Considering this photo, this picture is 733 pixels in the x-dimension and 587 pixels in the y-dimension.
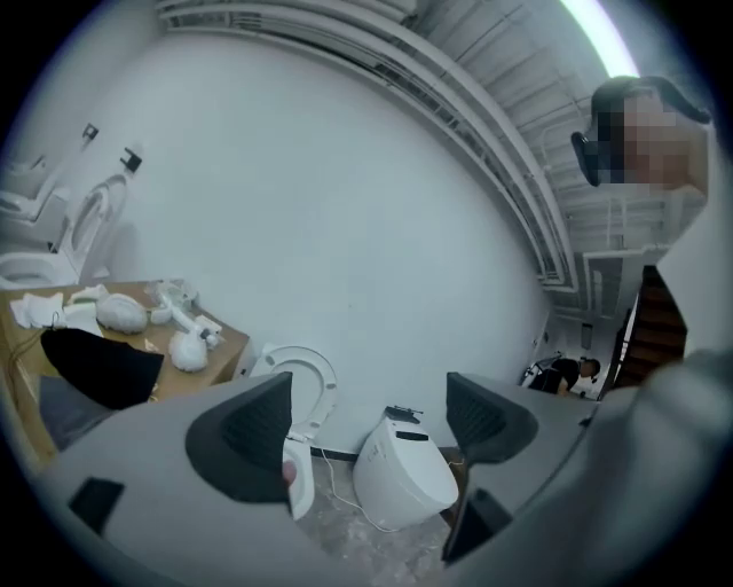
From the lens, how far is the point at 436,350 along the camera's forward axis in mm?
1135

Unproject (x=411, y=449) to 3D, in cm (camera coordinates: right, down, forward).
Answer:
(24.0, 86.9, 74.5)

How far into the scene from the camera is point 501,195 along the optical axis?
1347mm

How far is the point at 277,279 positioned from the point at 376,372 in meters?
0.754

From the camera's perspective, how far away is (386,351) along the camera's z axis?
99.6 cm

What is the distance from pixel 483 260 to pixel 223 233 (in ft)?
5.794

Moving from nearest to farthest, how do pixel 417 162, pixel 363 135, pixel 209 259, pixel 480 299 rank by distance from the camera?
pixel 209 259 < pixel 363 135 < pixel 417 162 < pixel 480 299

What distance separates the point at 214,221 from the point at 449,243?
1.407m

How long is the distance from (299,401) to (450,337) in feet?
3.467

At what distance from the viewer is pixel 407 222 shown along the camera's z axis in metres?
1.003

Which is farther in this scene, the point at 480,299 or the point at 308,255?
the point at 480,299

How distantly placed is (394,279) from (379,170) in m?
0.678

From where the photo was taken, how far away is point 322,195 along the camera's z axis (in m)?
0.823

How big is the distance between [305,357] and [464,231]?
52.63 inches

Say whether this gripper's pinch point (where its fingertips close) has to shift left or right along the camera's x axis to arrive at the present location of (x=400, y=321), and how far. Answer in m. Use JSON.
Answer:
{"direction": "right", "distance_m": 0.184}

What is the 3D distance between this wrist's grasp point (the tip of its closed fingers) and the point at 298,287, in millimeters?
785

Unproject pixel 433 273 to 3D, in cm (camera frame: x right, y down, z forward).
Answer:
(42.7, -12.8, 108.8)

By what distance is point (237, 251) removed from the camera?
2.286 feet

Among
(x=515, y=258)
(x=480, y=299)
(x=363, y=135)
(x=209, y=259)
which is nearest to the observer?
(x=209, y=259)

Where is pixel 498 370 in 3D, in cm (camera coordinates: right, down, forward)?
(139.4, 83.5, 149.7)

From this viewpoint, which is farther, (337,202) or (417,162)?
(417,162)

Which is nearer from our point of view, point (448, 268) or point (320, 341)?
point (320, 341)

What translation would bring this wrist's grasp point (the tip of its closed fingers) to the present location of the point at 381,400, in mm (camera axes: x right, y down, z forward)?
(80, 644, 899)

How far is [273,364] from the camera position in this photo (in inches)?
22.89

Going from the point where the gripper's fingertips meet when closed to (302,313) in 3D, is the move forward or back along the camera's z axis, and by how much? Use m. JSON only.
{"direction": "forward", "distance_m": 0.713}

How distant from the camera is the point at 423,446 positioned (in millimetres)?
804

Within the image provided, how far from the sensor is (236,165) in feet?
2.123
